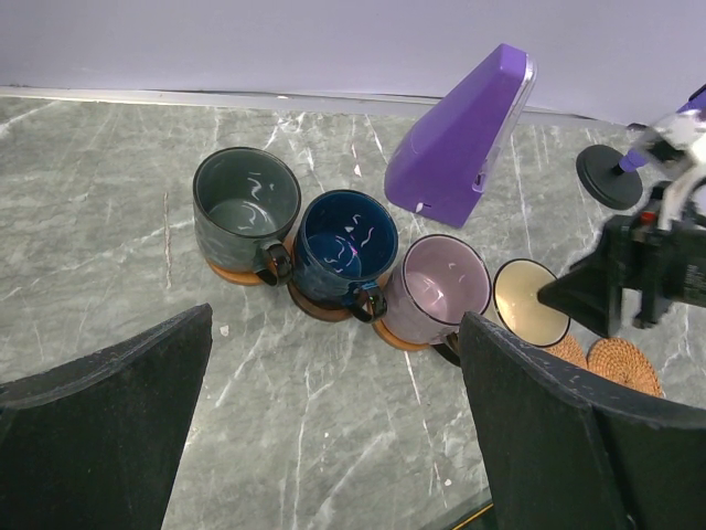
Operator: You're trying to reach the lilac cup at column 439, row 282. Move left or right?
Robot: Right.
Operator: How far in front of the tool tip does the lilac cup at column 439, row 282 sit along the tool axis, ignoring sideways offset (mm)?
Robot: Around 197 mm.
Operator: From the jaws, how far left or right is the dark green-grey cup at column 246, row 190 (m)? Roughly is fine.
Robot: Left 0.10 m.
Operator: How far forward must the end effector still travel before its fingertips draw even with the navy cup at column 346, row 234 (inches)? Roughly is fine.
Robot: Around 9 in.
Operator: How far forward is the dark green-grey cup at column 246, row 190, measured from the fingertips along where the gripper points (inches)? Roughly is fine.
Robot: Around 10 in.
